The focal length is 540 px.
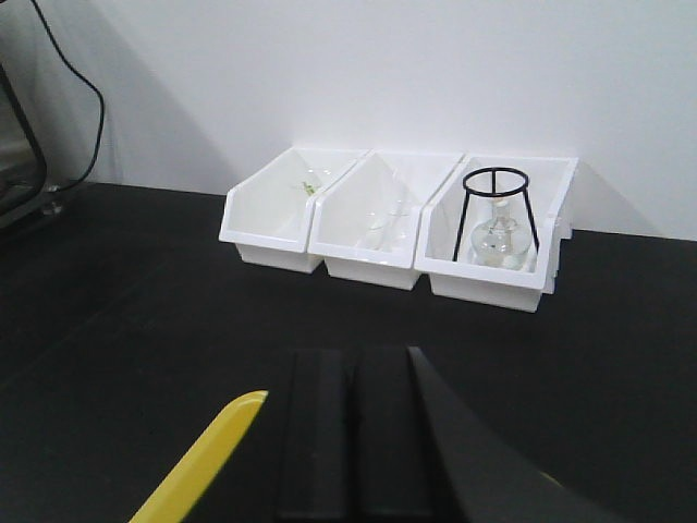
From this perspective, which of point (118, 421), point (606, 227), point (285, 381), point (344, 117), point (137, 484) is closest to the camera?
point (285, 381)

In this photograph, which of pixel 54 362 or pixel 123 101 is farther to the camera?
pixel 123 101

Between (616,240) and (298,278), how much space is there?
0.444m

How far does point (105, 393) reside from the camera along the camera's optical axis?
639 millimetres

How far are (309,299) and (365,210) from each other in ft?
0.597

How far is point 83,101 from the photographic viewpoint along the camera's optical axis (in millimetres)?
1138

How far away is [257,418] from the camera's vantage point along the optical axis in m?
0.091

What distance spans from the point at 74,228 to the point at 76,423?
568mm

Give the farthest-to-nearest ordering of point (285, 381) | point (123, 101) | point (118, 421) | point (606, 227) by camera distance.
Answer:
point (123, 101) → point (606, 227) → point (118, 421) → point (285, 381)

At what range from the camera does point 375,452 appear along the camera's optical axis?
0.082 meters

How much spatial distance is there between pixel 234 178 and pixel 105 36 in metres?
0.348

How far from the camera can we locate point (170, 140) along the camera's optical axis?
1081 mm

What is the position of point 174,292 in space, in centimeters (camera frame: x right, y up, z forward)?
(-25.7, -7.4, 80.7)

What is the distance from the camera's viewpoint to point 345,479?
7.5 centimetres

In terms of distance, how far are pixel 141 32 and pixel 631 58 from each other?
791 mm

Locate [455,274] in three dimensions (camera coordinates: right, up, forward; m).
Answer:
(0.128, -0.037, 0.641)

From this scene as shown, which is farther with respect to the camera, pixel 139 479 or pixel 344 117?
pixel 344 117

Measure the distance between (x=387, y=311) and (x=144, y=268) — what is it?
43.3 centimetres

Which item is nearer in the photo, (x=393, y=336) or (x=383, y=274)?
(x=393, y=336)

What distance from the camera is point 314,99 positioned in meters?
0.879

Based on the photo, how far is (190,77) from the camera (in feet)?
3.198

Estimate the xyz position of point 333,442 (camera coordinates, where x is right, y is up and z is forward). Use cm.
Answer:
(-0.2, -3.0, 8.2)

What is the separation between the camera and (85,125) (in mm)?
1174
